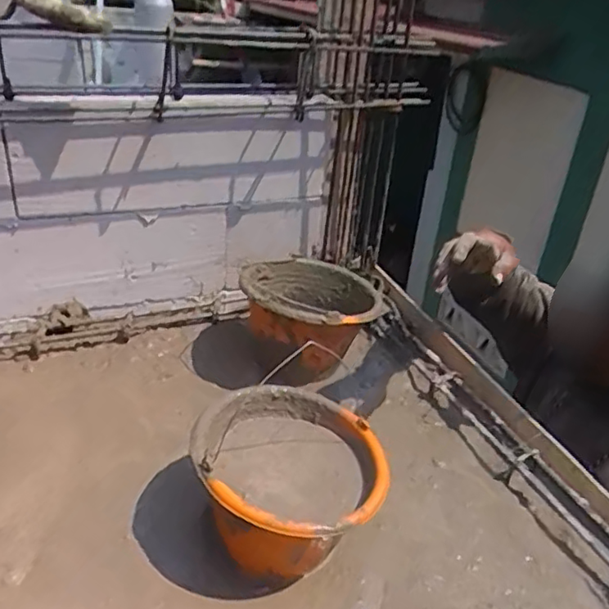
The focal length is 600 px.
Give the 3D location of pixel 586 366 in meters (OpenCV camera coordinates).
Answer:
(0.531, 0.116, 1.138)

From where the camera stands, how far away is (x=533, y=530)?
0.897m

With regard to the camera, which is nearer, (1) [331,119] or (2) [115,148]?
(2) [115,148]

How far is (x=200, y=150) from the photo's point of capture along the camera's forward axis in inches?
43.72

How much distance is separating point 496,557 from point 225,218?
0.776 meters

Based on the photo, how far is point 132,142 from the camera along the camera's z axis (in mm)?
1070

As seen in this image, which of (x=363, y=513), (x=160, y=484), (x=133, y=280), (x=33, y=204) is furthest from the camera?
(x=133, y=280)

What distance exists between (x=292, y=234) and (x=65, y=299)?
0.478 m

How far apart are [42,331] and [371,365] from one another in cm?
63.4

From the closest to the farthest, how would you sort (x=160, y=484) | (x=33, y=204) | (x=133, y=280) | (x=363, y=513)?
1. (x=363, y=513)
2. (x=160, y=484)
3. (x=33, y=204)
4. (x=133, y=280)

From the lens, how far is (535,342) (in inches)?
45.66

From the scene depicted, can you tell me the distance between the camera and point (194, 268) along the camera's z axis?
1239 millimetres

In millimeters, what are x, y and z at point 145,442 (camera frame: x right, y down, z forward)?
(-260, 225, 988)

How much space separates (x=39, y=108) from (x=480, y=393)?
91.0 cm

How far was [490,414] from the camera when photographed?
104.9 cm

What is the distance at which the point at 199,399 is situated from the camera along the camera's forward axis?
1074mm

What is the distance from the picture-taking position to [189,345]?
1174 millimetres

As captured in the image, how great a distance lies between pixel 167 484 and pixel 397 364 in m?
0.524

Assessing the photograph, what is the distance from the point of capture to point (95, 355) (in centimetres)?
114.6

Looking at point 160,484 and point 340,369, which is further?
point 340,369

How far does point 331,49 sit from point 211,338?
0.616m

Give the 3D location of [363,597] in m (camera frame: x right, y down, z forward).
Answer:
(0.073, 0.364, 0.751)
